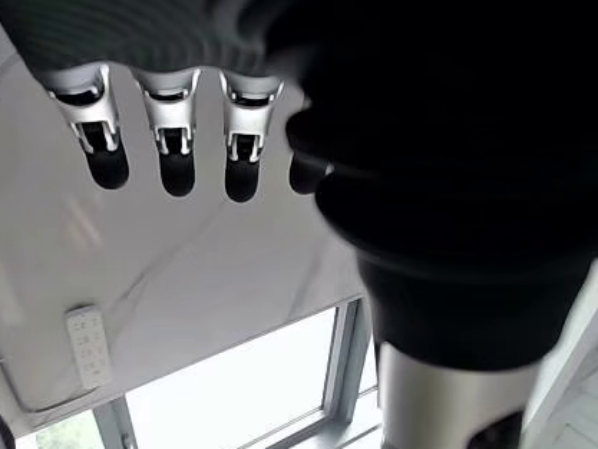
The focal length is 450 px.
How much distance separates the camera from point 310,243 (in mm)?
1114

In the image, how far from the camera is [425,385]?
0.206 ft

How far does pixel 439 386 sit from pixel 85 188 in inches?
31.06

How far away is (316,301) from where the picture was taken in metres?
1.217

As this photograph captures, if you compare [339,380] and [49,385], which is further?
[339,380]

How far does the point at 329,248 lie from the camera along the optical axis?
1.159m

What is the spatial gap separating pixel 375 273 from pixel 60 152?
76.4 centimetres

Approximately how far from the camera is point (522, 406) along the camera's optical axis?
6.4 cm

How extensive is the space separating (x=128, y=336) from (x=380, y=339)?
0.955m

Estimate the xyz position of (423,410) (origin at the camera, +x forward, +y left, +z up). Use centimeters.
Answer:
(6.5, -1.8, -2.7)

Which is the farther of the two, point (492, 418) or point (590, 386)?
point (590, 386)

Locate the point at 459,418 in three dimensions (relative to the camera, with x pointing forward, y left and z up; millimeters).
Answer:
(63, -23, -27)

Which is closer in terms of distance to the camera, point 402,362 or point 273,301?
point 402,362

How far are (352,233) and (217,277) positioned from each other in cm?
95.5

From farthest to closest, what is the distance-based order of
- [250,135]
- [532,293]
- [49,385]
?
[49,385] → [250,135] → [532,293]

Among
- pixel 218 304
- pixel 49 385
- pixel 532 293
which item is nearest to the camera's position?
pixel 532 293

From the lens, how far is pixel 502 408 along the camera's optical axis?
6.2 cm

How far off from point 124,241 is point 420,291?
0.842m

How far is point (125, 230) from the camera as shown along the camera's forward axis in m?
0.817

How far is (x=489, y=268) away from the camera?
0.052 m

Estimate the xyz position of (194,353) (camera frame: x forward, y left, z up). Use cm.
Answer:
(104.4, 25.4, -31.4)

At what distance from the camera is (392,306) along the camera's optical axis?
0.061 m

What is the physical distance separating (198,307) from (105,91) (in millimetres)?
900
